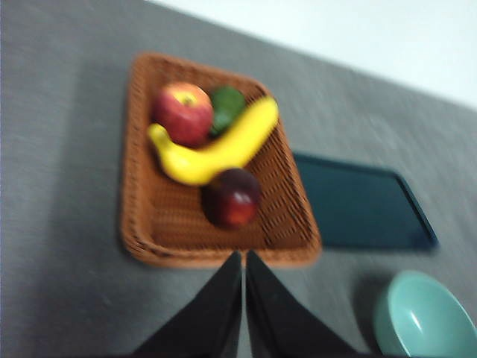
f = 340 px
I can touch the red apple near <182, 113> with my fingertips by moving 6.7 cm left, 0.9 cm up and 26.3 cm forward.
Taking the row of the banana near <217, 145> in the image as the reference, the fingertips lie below it.
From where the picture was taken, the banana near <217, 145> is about 39.3 cm away.
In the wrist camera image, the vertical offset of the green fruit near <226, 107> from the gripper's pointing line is 0.7 cm up.
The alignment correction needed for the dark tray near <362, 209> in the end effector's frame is 17.6 cm right and 14.8 cm down.
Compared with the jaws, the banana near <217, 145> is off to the left.
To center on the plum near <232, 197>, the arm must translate left.
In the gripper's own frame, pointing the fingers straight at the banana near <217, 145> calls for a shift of 3.2 cm left and 3.0 cm down.
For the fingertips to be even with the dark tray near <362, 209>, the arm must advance 35.4 cm.
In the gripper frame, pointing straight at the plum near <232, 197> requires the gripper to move down.
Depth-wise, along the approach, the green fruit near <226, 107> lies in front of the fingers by 32.4 cm.
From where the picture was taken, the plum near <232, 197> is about 33.6 cm away.
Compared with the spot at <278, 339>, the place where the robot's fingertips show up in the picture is higher.
